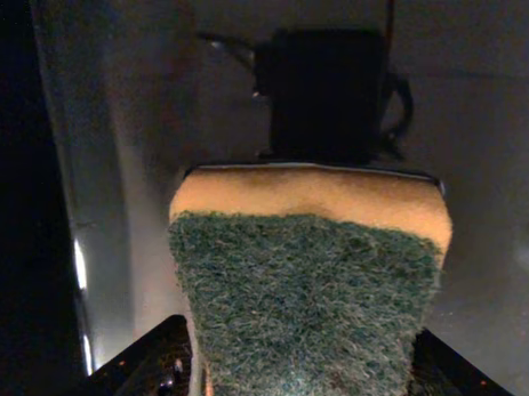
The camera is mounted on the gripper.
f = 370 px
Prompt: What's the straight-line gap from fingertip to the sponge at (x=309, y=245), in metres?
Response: 0.036m.

